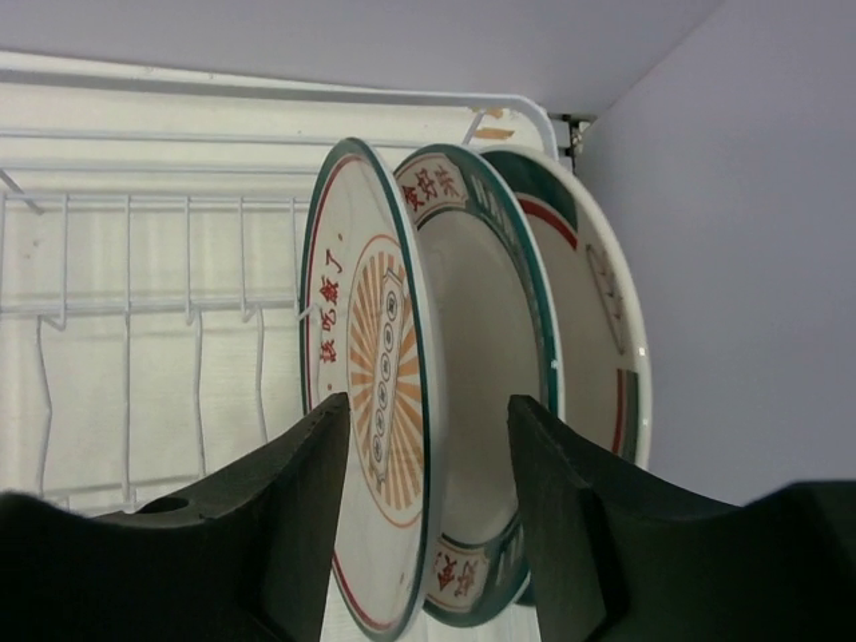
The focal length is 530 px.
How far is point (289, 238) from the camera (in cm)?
33.3
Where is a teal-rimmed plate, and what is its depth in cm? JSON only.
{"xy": [479, 250], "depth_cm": 20.2}
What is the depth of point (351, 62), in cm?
34.0
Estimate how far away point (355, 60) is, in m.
0.339
